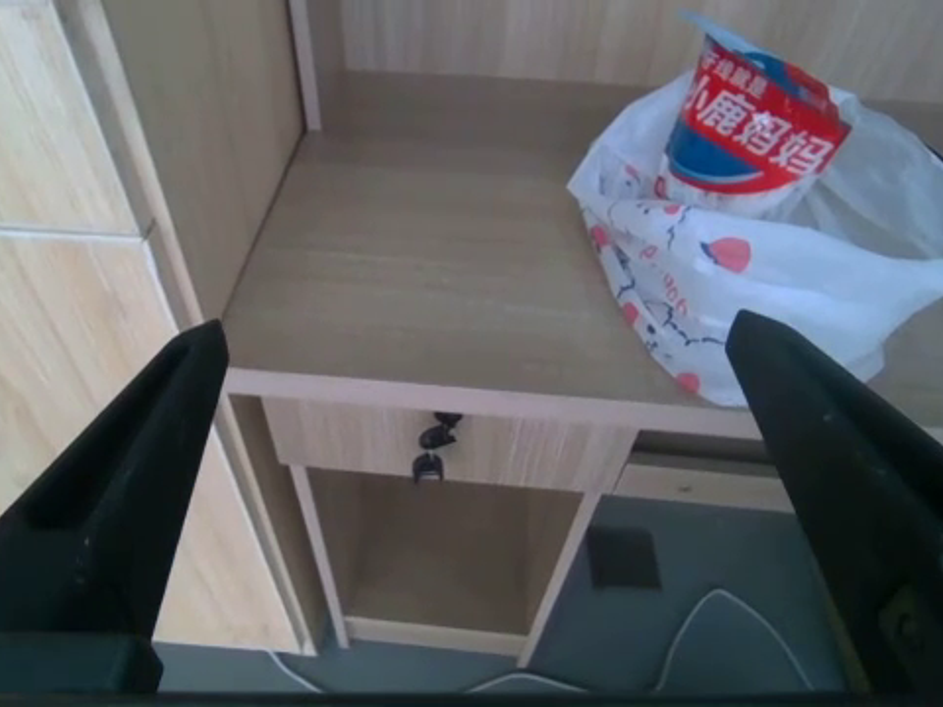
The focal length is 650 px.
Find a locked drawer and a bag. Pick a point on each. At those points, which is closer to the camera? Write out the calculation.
Locked drawer: pixel (332, 435), depth ≈ 51.6 cm
Bag: pixel (692, 271), depth ≈ 40.5 cm
Depths: 40.5 < 51.6
Closer: bag
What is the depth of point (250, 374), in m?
0.455
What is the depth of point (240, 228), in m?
0.502
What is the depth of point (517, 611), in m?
0.910
